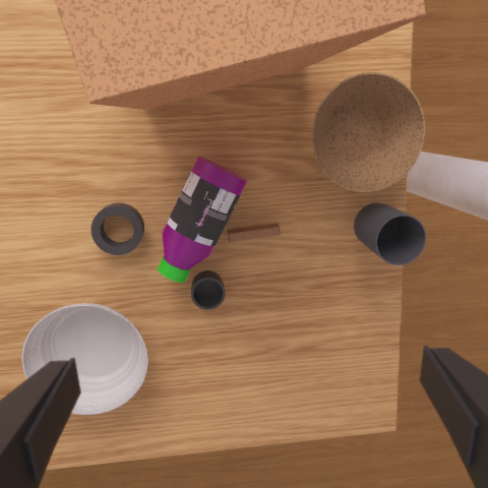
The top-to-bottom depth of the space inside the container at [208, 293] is 0.8 inches.
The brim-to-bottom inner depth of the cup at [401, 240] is 2.3 inches.
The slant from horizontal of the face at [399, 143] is 61 degrees.
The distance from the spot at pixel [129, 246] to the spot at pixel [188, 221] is 2.9 inches.
